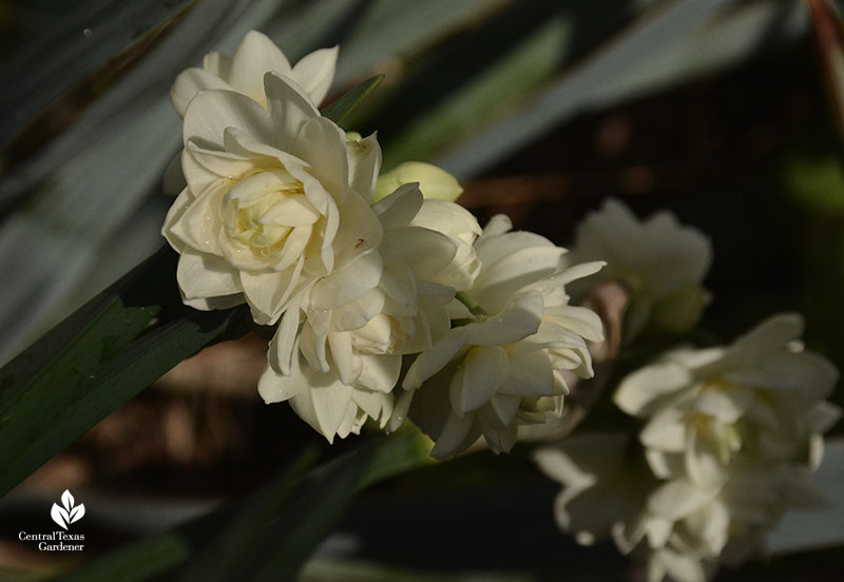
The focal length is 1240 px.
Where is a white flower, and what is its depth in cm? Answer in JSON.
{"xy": [364, 324], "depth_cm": 23.1}
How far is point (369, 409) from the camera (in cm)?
25.4
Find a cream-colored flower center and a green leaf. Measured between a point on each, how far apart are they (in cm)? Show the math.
Cream-colored flower center: pixel (269, 213), depth: about 23.1 cm
Green leaf: pixel (350, 99), depth: about 25.0 cm
Difference across the image: about 2.8 cm
Depth difference = 25.0 - 23.1 = 1.9 cm
Straight-line distance = sqrt(difference across the image^2 + depth difference^2) = sqrt(2.8^2 + 1.9^2) = 3.4 cm
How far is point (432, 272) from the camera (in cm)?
24.1
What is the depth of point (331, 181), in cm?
23.3
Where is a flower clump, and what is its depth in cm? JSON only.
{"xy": [362, 266], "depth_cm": 23.0}
